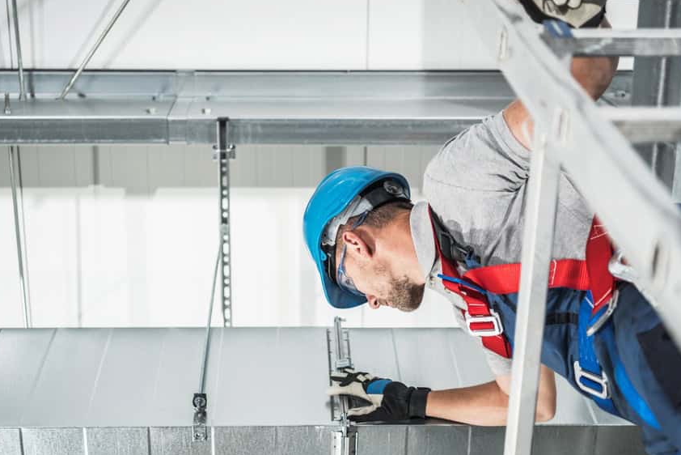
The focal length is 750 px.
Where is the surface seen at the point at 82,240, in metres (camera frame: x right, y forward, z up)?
(-1.47, 4.23, -0.08)

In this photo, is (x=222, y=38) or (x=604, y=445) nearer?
(x=604, y=445)

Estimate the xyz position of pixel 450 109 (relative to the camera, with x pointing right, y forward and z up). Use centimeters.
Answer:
(48, 330, 51)

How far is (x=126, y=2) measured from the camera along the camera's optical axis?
325 cm

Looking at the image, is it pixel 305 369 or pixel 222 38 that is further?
pixel 222 38

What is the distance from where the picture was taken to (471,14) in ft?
4.35

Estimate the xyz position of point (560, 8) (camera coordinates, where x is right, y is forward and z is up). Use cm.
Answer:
(41, 141, 40)

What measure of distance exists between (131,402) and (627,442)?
4.46 feet

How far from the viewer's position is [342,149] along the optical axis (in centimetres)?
416

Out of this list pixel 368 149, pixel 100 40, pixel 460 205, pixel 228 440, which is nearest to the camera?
pixel 460 205

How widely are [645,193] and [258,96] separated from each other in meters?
3.19

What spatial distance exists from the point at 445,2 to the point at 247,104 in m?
1.09

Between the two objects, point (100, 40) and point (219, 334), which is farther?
point (100, 40)

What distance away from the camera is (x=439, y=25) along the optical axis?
370cm

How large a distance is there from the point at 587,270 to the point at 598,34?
0.66 m

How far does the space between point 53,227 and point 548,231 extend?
377 centimetres

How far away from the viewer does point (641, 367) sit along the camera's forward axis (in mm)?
1407

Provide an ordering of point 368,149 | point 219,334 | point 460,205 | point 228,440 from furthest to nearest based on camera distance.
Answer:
point 368,149 > point 219,334 > point 228,440 > point 460,205

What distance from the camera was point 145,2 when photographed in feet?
11.8

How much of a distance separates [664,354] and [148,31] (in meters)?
2.97

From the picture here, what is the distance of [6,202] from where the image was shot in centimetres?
415

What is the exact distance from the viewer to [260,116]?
3.16 m

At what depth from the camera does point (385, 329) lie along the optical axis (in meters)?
2.41
